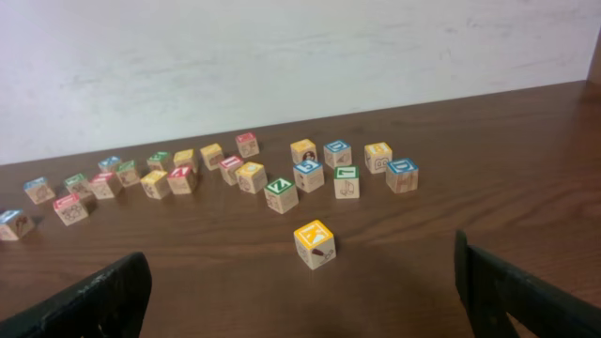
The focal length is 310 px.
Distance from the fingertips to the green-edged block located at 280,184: 11.4 in.
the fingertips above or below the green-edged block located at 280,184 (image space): Below.
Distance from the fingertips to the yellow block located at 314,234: 8.3 in.
